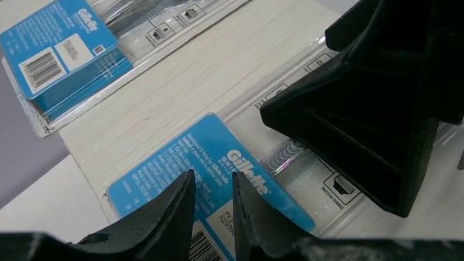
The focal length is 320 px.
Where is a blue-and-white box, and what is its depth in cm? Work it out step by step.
Position in the image: (64, 54)
Edges: (18, 83), (105, 25)
Span in the image = √((105 - 18)² + (83 - 25)²) = 105 px
Real span ≈ 6.9 cm
Distance from the camera = focal length · real span / span in the image = 320 · 6.9 / 105 = 21.0 cm
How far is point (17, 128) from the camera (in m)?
0.53
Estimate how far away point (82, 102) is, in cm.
22.1
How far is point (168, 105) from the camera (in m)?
0.21
